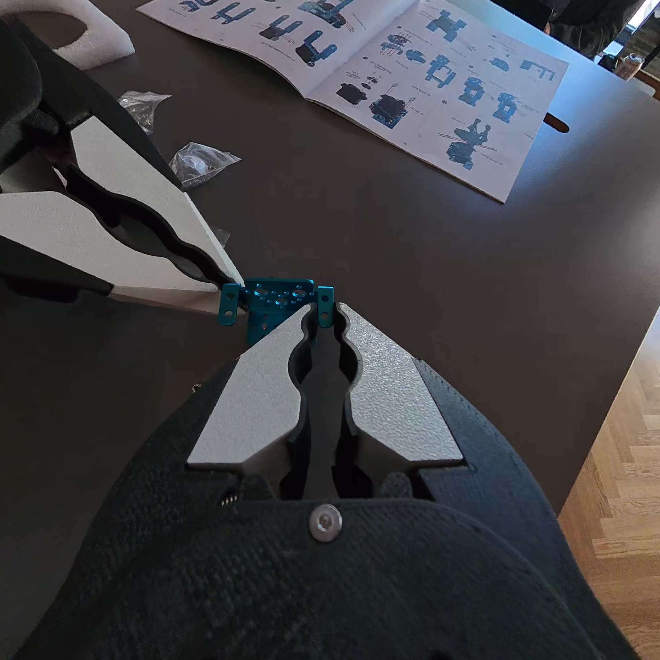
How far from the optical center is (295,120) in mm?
251

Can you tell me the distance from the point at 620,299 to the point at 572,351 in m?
0.075

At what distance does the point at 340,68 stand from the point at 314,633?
396 mm

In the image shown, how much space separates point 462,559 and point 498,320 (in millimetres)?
191

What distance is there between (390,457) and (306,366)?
0.053m

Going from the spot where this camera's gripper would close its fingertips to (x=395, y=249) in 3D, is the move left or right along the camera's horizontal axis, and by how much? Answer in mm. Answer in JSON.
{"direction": "right", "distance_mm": 52}

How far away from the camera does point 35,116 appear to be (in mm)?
103

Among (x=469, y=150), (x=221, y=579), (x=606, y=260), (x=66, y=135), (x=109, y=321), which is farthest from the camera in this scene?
(x=469, y=150)

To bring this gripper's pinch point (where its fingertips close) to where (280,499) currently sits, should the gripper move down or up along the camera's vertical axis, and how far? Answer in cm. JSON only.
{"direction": "down", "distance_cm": 10.1}

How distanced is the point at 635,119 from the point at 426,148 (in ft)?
0.926

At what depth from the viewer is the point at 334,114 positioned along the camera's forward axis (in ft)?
0.857

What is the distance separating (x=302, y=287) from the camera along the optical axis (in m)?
0.150

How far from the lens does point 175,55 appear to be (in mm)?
262

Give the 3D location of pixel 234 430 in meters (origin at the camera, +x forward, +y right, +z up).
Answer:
(0.071, -0.025, -0.026)

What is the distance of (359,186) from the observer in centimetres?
23.2

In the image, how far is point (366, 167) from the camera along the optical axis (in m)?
0.241

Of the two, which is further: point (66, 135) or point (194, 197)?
point (194, 197)

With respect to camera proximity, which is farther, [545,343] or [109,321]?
[545,343]

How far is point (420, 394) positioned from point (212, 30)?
0.402 m

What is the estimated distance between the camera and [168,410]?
0.506 ft

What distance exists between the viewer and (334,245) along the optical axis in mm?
208

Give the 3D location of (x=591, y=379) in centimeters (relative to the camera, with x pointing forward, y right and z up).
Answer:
(19.3, 18.2, -3.4)

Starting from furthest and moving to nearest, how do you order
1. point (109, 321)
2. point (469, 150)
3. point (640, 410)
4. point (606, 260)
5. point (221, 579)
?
point (640, 410), point (469, 150), point (606, 260), point (109, 321), point (221, 579)

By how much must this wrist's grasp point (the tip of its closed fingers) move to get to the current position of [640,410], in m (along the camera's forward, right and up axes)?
(1.210, 1.530, -0.412)

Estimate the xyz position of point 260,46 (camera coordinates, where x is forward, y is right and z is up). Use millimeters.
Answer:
(266, -67, 273)

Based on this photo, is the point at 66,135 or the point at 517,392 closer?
the point at 66,135

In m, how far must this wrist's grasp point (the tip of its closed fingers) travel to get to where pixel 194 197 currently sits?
0.142
